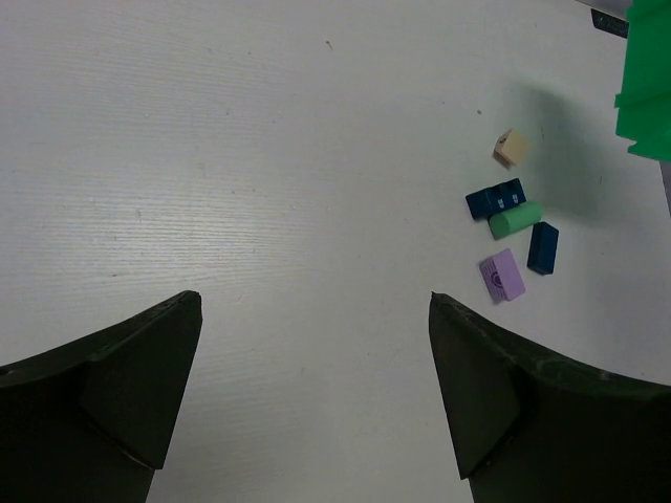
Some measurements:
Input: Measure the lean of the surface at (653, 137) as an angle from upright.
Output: 4 degrees
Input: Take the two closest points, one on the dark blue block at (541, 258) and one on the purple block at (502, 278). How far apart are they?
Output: 46 mm
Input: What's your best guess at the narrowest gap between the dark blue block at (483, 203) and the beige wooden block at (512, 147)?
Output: 30 mm
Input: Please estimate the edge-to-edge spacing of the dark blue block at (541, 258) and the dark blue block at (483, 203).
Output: 52 mm
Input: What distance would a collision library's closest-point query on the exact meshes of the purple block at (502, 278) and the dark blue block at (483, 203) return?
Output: 40 mm
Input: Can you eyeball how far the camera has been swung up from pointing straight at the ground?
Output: 27 degrees
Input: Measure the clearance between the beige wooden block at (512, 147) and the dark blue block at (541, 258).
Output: 78 mm
